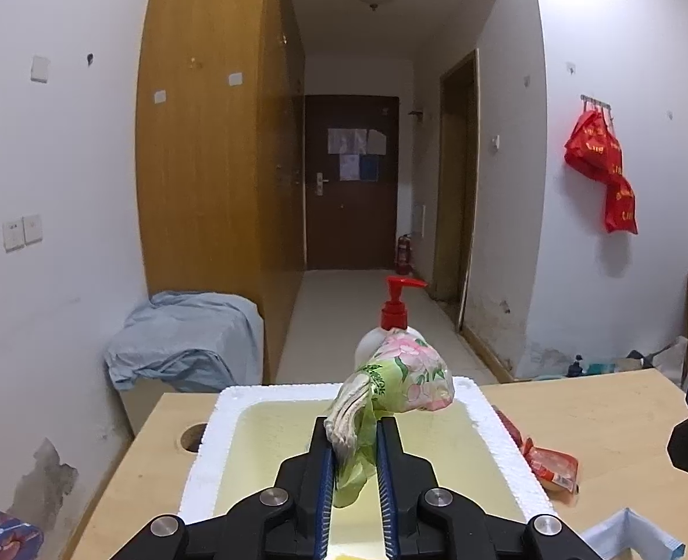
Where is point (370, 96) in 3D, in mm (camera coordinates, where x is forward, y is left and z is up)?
(3696, -278, 2106)

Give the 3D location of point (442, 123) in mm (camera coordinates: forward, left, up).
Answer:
(2787, -816, 1368)

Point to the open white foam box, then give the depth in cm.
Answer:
(502, 436), 17.4 cm

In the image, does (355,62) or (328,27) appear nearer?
(328,27)

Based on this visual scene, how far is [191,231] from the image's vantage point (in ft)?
4.997

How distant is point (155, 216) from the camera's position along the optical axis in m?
1.491

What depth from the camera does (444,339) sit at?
2389 millimetres

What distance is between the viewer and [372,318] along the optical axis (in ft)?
9.138

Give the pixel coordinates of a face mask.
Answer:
(630, 542)

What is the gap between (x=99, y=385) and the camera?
1.095 metres

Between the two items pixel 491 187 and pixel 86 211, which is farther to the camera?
pixel 491 187

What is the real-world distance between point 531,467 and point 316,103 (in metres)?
4.081

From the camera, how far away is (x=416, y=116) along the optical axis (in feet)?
11.818

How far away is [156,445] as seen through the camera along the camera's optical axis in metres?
0.377

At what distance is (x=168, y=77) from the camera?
4.312 feet

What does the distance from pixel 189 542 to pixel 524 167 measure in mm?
1909

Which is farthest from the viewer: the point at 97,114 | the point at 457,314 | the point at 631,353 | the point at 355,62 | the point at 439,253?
the point at 355,62

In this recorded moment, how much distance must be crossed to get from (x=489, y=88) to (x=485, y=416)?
2.274 m

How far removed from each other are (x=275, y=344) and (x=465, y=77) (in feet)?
7.638
